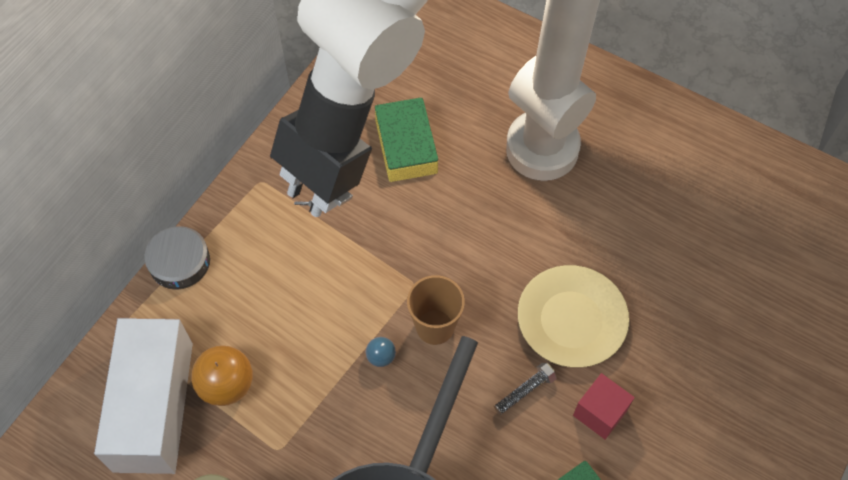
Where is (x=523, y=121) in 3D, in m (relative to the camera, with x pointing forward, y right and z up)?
(1.509, 0.146, 0.174)

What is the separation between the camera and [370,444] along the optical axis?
1.318 meters

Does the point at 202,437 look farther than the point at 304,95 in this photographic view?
Yes

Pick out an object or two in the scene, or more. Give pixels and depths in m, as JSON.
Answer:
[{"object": "ball", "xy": [380, 351], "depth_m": 1.337}, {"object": "cup", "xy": [435, 308], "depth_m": 1.397}]

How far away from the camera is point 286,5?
2.869m

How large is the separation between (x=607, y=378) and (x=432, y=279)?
25.6cm

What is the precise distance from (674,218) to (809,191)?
20.6cm

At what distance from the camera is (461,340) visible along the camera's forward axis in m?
1.234

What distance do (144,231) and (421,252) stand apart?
2.699ft

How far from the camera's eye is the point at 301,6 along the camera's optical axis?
37.19 inches

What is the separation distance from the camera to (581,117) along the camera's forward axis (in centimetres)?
141.1

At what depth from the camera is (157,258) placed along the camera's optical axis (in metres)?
1.404

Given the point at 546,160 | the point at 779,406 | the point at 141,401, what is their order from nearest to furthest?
the point at 141,401, the point at 779,406, the point at 546,160

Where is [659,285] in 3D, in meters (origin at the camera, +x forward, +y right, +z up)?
(1.424, 0.326, -0.063)

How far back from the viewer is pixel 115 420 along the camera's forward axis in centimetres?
124.7

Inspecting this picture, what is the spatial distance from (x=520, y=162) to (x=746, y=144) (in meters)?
0.346

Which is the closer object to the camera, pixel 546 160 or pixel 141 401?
pixel 141 401

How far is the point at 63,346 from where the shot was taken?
199.1 cm
